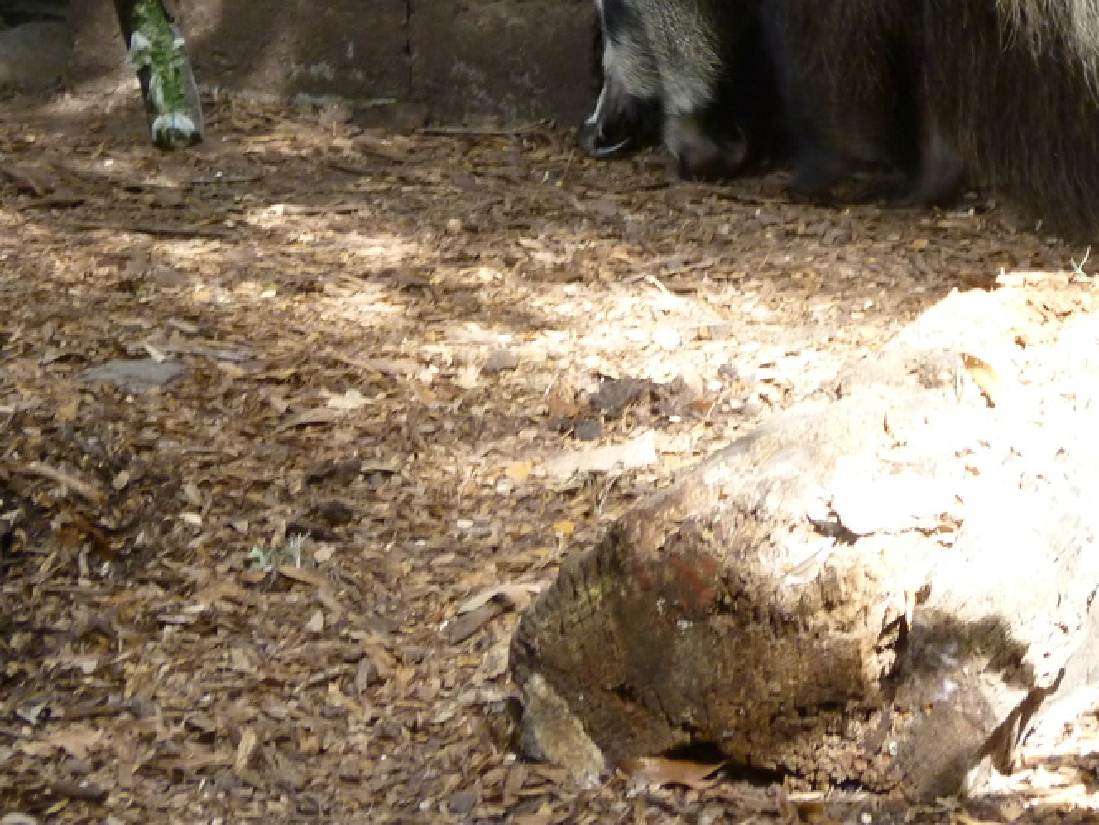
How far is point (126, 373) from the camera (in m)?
6.114
